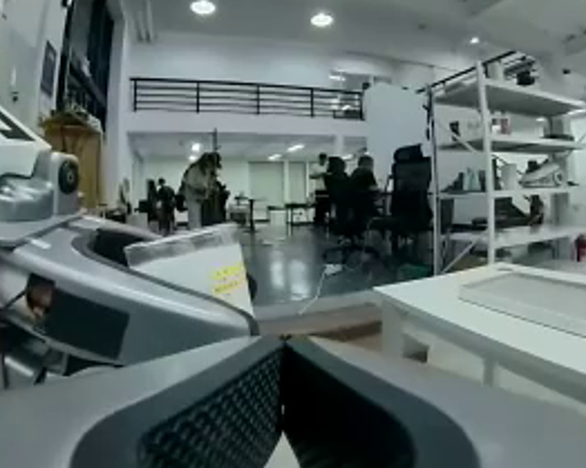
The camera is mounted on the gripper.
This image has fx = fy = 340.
Report the depth difference of point 564,122 with respect to point 70,130. 82 centimeters
camera to point 367,186 distance pls 328 centimeters
please estimate depth for point 204,104 542 centimeters
